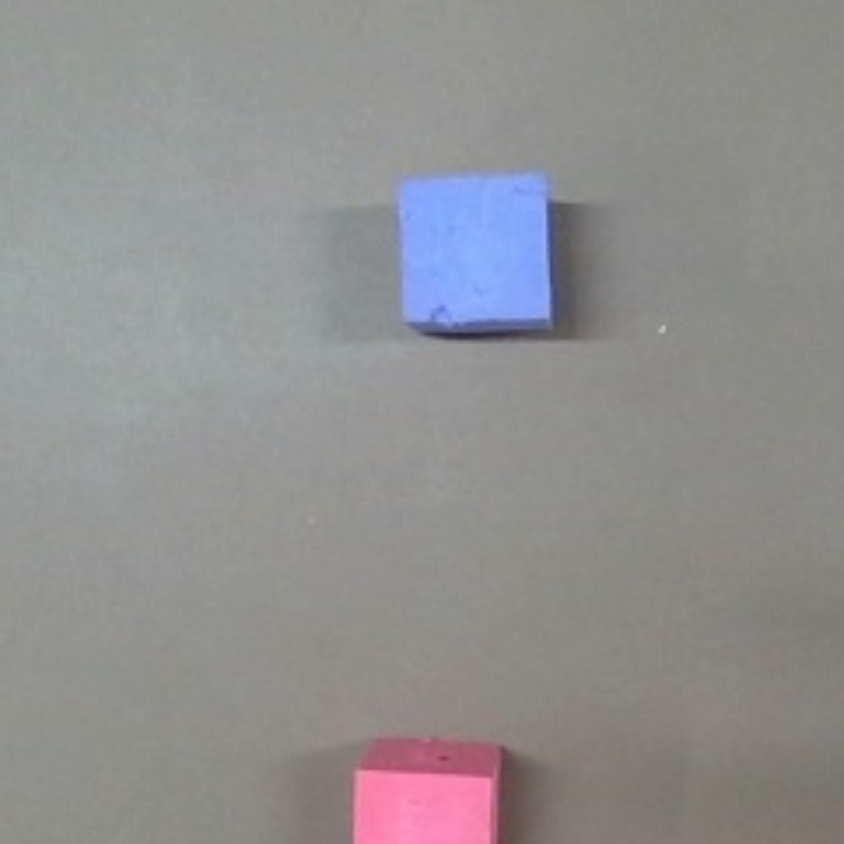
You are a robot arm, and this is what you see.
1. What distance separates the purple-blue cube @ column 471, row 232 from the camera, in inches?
21.9 inches.
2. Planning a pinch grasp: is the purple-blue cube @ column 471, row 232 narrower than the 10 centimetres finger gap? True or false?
True.
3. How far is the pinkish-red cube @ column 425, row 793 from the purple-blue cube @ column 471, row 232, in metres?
0.237 metres.
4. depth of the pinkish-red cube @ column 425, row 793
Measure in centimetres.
58.6 centimetres.
